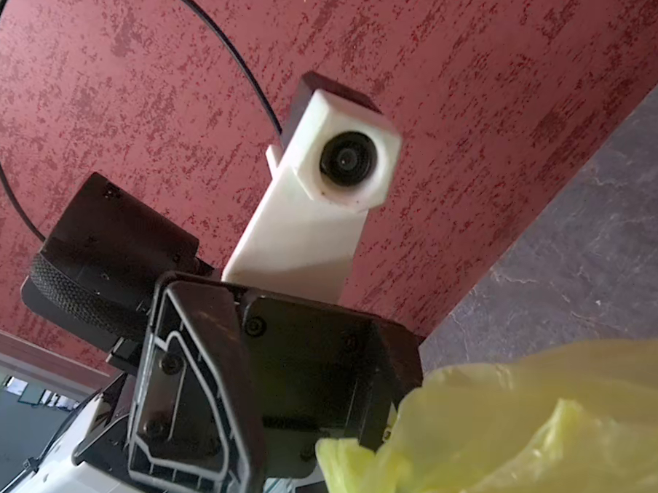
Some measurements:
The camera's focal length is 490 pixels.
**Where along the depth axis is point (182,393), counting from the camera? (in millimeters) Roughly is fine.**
165 millimeters

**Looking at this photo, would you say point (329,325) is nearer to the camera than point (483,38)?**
yes

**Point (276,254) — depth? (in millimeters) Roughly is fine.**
203 millimeters

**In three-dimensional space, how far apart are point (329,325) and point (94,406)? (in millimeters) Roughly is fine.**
190 millimeters

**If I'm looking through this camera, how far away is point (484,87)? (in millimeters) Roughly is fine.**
545 millimeters

